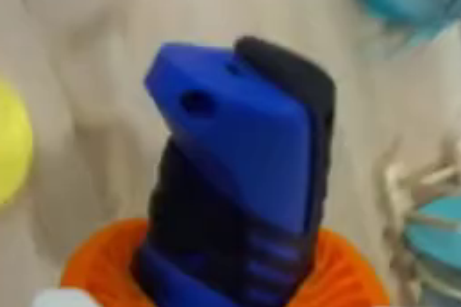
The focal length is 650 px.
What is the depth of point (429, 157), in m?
0.516
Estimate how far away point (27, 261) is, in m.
0.393
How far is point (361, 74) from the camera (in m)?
0.480
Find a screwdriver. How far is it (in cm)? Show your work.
Position in the image: (231, 220)
Opposite edges: (148, 232), (317, 247)
Apparent span = √((317 - 148)² + (247 - 232)²) = 170 px
True span ≈ 4.1 cm
Distance = focal length × true span / apparent span = 650 × 4.1 / 170 = 15.7 cm
